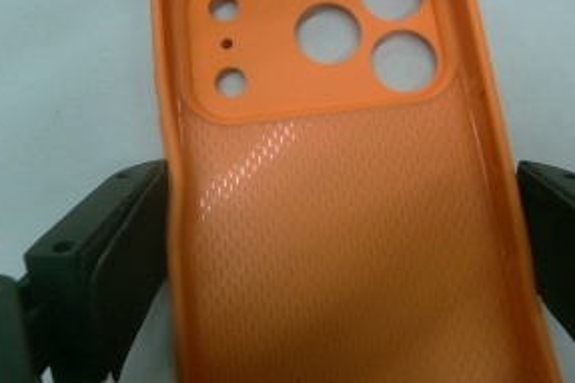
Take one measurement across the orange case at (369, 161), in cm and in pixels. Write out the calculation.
True span ~ 6.7 cm
Endpoints: (171, 175), (508, 152)
Span in pixels = sqrt((508 - 171)**2 + (175 - 152)**2) = 338 px
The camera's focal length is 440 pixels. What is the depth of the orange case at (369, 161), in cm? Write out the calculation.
Depth = focal length * true span / span in pixels = 440 * 6.7 / 338 = 8.7 cm
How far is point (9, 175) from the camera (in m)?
0.11
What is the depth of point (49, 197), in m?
0.10
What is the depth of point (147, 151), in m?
0.11
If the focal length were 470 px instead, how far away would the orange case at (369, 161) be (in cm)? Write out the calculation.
Depth = focal length * true span / span in pixels = 470 * 6.7 / 338 = 9.3 cm
